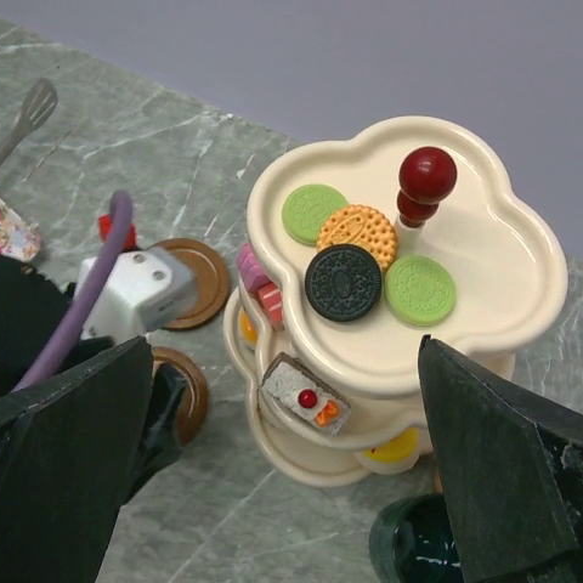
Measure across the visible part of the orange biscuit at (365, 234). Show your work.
Real span: about 4.6 cm
Opposite edges: (324, 222), (397, 245)
Span in the image = sqrt((397 - 324)^2 + (245 - 222)^2) = 77 px
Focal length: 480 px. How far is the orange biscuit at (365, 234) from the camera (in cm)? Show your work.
Depth = focal length * real span / span in the image = 480 * 4.6 / 77 = 28.7 cm
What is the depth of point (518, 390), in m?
0.10
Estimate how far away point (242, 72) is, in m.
0.61
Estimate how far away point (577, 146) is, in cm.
52.9
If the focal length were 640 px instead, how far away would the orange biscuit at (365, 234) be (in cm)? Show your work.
Depth = focal length * real span / span in the image = 640 * 4.6 / 77 = 38.2 cm
